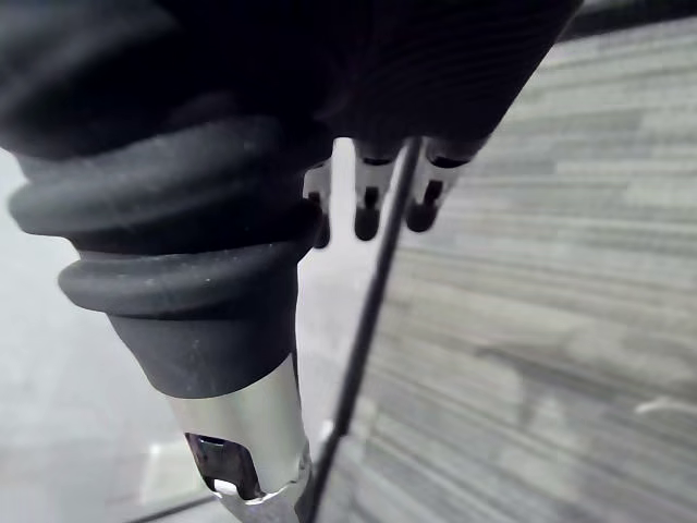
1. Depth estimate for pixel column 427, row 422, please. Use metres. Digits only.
0.641
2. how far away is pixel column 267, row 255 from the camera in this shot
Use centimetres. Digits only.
5.9
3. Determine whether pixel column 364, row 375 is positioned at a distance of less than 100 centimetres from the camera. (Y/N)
Y
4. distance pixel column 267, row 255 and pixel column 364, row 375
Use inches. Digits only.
28.9
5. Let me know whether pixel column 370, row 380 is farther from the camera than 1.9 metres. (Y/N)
N
